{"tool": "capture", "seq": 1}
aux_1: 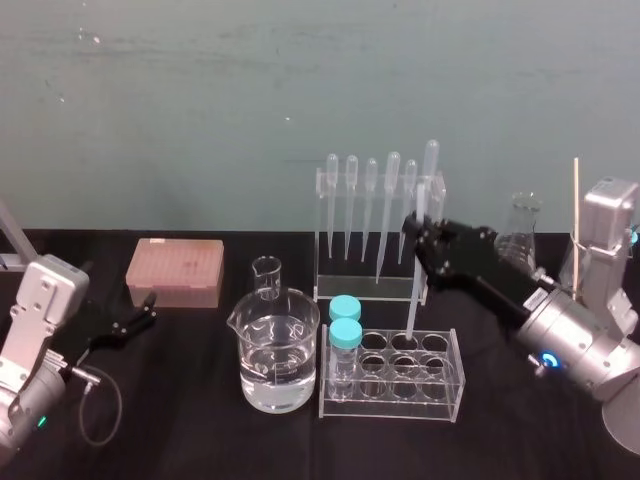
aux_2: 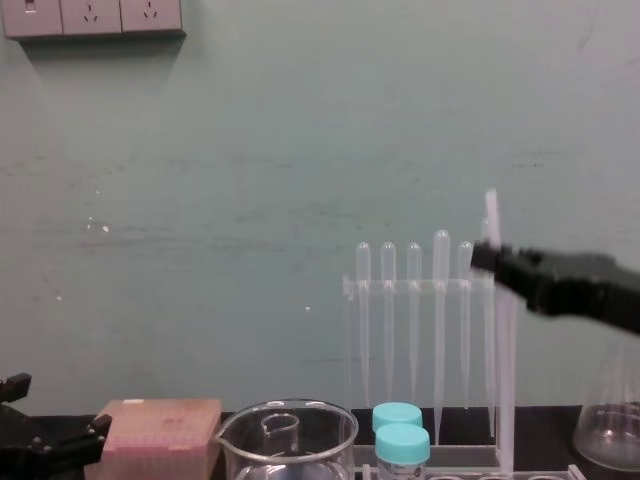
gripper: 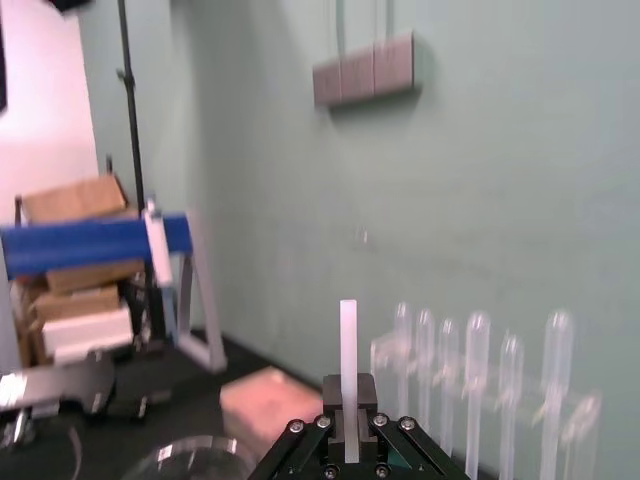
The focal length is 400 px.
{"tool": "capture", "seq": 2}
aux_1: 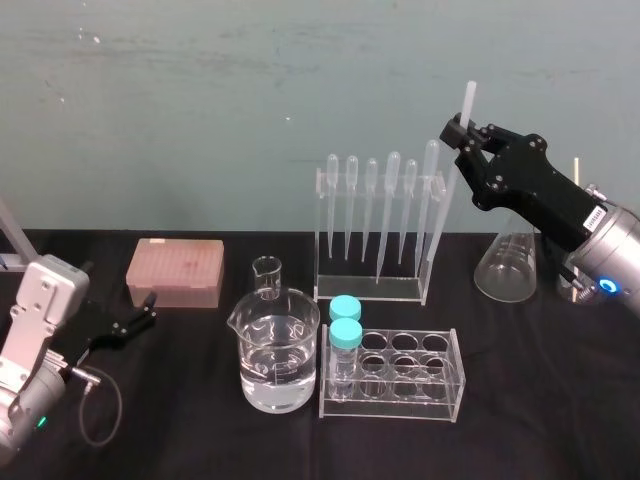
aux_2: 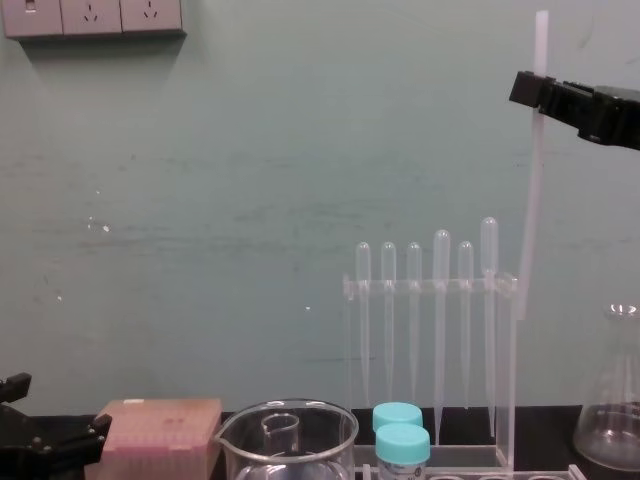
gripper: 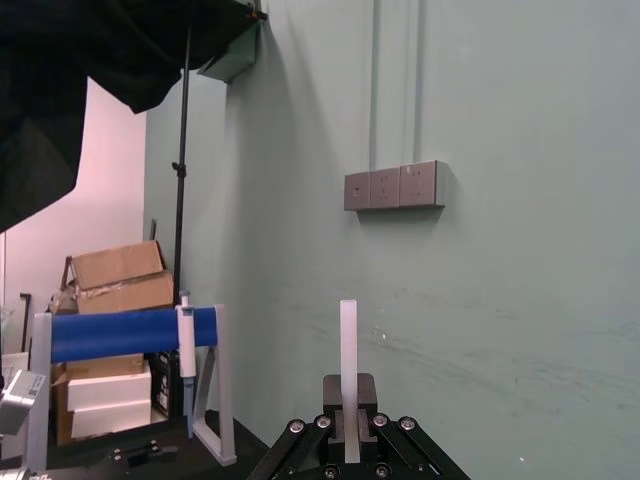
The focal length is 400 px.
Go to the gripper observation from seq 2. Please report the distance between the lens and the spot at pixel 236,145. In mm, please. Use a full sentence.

Judging by eye, the spot at pixel 236,145 is 1482 mm from the camera.

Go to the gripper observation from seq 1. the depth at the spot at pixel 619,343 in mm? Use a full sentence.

From where the picture was taken, the spot at pixel 619,343 is about 551 mm away.

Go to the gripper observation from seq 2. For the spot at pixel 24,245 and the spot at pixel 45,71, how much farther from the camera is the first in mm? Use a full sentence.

Along the optical axis, the spot at pixel 24,245 is offset behind the spot at pixel 45,71 by 1021 mm.

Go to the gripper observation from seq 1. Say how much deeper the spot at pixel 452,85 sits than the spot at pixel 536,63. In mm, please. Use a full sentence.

The front-to-back separation from the spot at pixel 536,63 back to the spot at pixel 452,85 is 99 mm.

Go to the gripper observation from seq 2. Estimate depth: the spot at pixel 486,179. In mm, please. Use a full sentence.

Along the camera's viewing axis, the spot at pixel 486,179 is 707 mm out.

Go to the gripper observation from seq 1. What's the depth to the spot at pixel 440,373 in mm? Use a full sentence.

The estimated depth of the spot at pixel 440,373 from the camera is 294 mm.

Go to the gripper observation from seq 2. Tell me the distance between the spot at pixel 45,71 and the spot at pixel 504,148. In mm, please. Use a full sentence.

Taking depth into account, the spot at pixel 45,71 and the spot at pixel 504,148 are 1263 mm apart.

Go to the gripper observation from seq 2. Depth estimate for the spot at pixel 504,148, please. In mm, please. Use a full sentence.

The z-distance from the camera to the spot at pixel 504,148 is 682 mm.

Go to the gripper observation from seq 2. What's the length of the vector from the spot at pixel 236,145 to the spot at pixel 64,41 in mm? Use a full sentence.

The direct distance between the spot at pixel 236,145 and the spot at pixel 64,41 works out to 590 mm.

